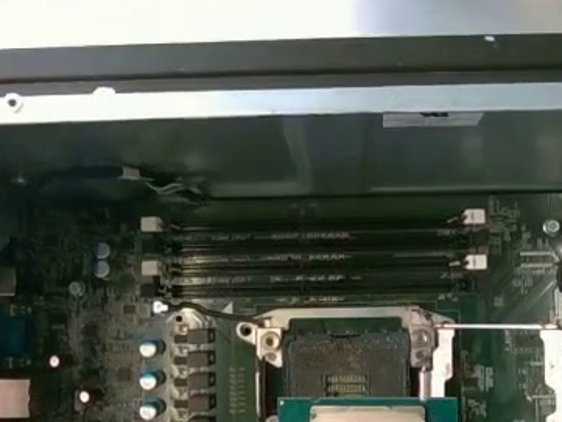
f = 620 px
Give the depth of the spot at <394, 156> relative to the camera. 23.3 cm
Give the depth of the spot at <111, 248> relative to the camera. 30.3 cm
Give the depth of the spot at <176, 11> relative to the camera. 34.3 cm
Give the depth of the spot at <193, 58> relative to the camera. 15.4 cm
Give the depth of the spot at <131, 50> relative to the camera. 15.6 cm
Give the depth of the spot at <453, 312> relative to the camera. 28.3 cm
